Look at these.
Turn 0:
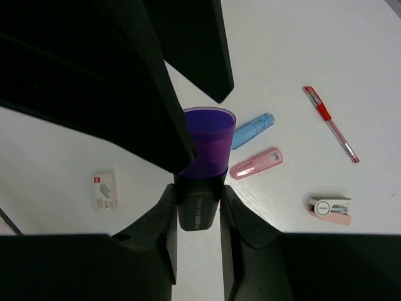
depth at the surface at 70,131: 38.0 cm.
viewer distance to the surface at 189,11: 10.9 cm.
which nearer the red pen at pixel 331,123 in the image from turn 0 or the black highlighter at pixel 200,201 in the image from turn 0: The black highlighter.
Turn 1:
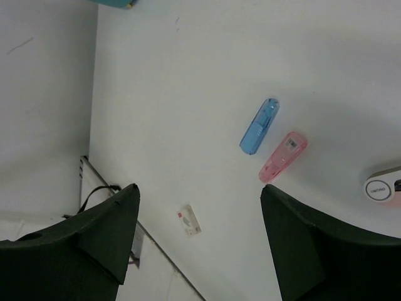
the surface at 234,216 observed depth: 40.7 cm.
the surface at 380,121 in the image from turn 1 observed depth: 25.0 cm.
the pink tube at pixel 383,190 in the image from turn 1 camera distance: 23.5 cm.
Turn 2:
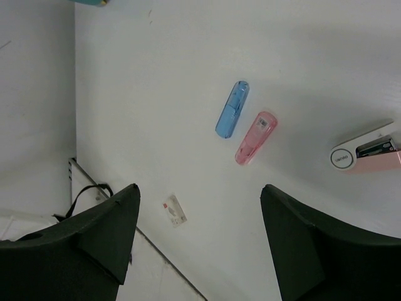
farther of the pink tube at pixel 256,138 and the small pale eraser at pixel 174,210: The small pale eraser.
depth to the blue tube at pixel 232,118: 35.1 cm.
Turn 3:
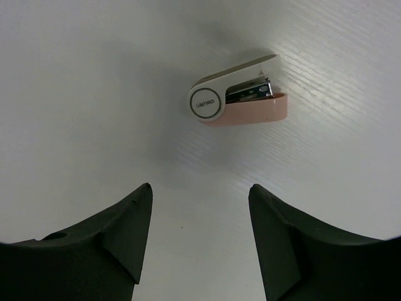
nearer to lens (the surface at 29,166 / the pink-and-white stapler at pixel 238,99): The pink-and-white stapler at pixel 238,99.
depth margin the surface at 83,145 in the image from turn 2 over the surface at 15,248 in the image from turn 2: 71.9 cm.
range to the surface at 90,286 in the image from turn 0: 3.5 cm.
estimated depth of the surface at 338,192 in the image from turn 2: 27.8 cm.
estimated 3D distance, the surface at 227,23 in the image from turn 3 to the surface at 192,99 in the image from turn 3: 5.6 cm.
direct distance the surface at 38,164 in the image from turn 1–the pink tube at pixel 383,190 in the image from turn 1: 92.4 cm.
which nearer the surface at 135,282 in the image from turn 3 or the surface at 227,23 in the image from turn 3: The surface at 135,282 in the image from turn 3.
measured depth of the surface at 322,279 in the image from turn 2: 7.4 cm.
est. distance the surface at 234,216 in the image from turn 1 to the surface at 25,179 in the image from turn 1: 75.3 cm.
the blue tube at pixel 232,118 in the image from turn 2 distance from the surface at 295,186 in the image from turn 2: 12.4 cm.
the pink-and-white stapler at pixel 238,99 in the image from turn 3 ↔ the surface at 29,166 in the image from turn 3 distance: 21.7 cm.
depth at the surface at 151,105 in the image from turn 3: 19.7 cm.
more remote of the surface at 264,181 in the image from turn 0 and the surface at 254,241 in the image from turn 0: The surface at 264,181 in the image from turn 0.
